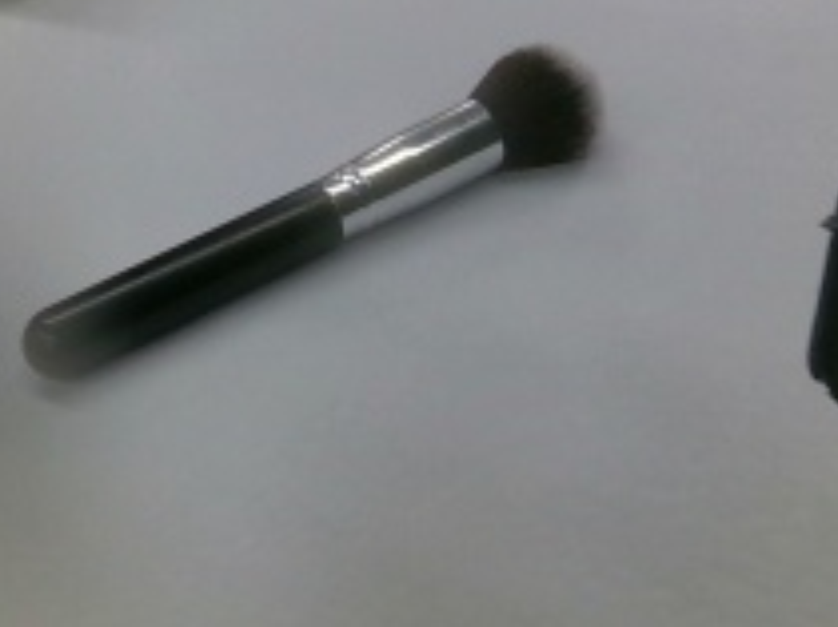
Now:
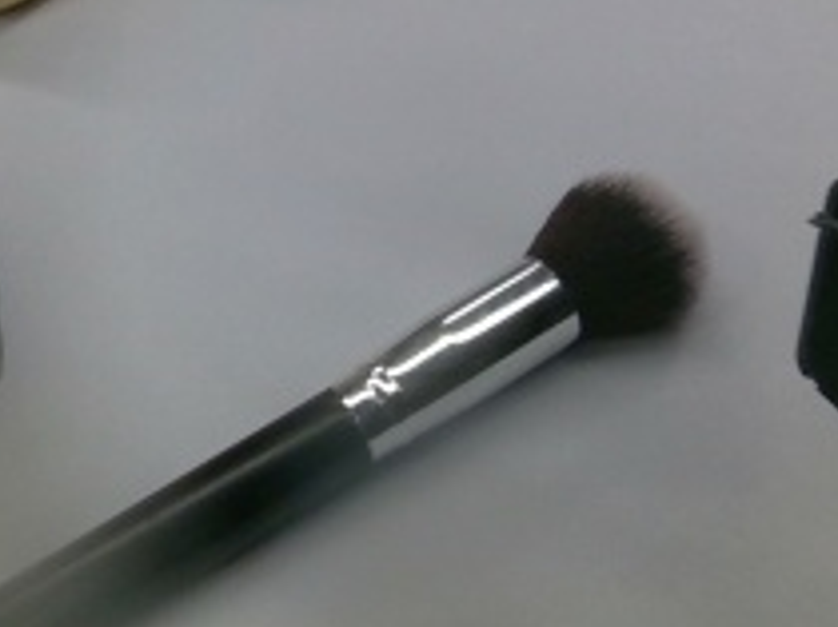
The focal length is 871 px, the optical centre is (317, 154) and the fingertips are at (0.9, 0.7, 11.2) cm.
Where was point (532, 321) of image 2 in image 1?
[469, 142]
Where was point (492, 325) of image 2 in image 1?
[438, 143]
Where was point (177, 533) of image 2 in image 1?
[193, 272]
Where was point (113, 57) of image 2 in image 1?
[135, 6]
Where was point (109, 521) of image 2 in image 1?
[140, 263]
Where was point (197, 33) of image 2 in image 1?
out of view
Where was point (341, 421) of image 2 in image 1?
[322, 203]
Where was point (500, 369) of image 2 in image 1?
[444, 176]
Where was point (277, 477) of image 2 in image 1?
[272, 239]
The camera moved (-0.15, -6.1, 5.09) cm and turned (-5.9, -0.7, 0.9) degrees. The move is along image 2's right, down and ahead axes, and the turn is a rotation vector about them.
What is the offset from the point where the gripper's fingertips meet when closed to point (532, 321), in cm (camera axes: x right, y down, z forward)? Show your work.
Same point in image 1: (469, 142)
Lens distortion: small
Corrected for the turn = (469, 142) rotated by (5.9, 0.7, -0.9) degrees = (480, 49)
Shift in y = 49 - 321 = -272 px
Pixels from centre = 49 - 154 = -105 px
Depth = (focal length · move down - pixels from centre · move ahead) / shift = (871 · (-6.1) - (-105) · 5.09) / (-272) = (-5313.1 - (-534.45)) / (-272) = -4778.65 / (-272) = 17.6 cm
Right of the camera = (x - centre x) · depth / focal length = (532 - 317) · 17.6 / 871 = 4.3 cm
Down from the camera = (y - centre y) · depth / focal length = (321 - 154) · 17.6 / 871 = 3.4 cm
From the fingertips = (right, down, depth) - fingertips = (4.3, 3.4, 17.6) - (0.9, 0.7, 11.2) = (3.4, 2.7, 6.4) cm
Is that point where the fingertips would close? no
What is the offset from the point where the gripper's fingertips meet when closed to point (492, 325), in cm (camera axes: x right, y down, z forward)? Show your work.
Same point in image 1: (438, 143)
Lens distortion: small
Corrected for the turn = (438, 143) rotated by (5.9, 0.7, -0.9) degrees = (449, 51)
Shift in y = 51 - 325 = -274 px
Pixels from centre = 51 - 154 = -103 px
Depth = (focal length · move down - pixels from centre · move ahead) / shift = (871 · (-6.1) - (-103) · 5.09) / (-274) = (-5313.1 - (-524.27)) / (-274) = -4788.83 / (-274) = 17.5 cm
Right of the camera = (x - centre x) · depth / focal length = (492 - 317) · 17.5 / 871 = 3.5 cm
Down from the camera = (y - centre y) · depth / focal length = (325 - 154) · 17.5 / 871 = 3.4 cm
From the fingertips = (right, down, depth) - fingertips = (3.5, 3.4, 17.5) - (0.9, 0.7, 11.2) = (2.6, 2.7, 6.3) cm
Is that point where the fingertips would close? no
